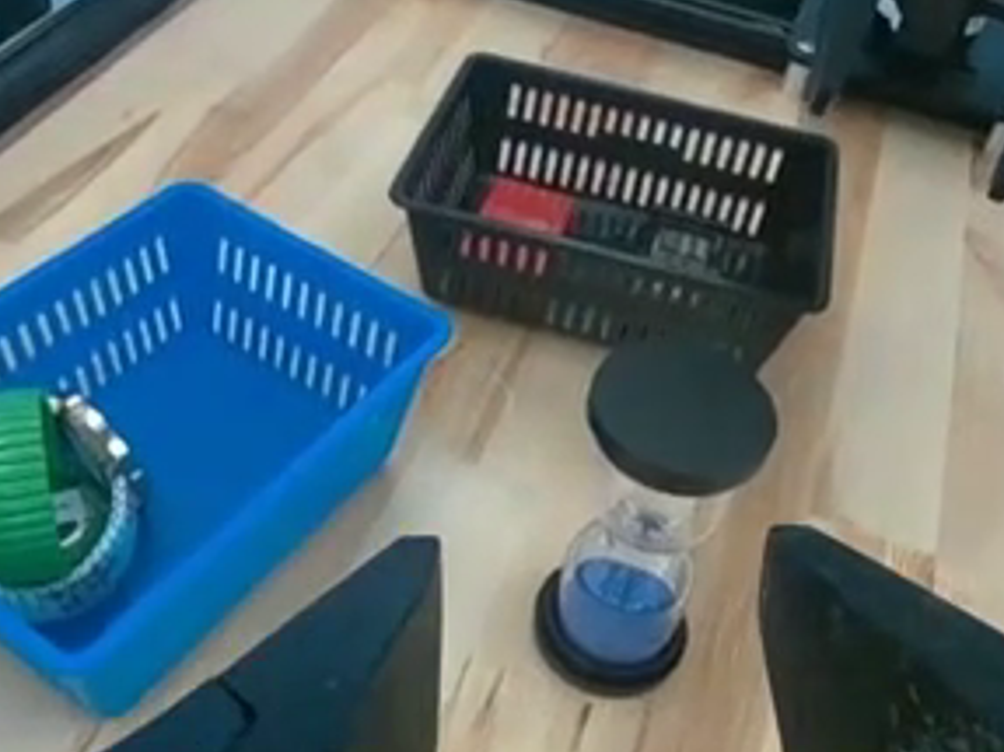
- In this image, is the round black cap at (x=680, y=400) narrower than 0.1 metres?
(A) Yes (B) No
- A
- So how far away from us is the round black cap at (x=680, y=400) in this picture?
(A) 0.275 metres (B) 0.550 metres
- A
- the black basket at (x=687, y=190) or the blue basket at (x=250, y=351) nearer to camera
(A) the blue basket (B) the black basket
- A
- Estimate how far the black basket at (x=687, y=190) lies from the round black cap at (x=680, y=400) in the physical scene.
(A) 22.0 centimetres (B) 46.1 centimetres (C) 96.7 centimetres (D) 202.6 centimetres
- A
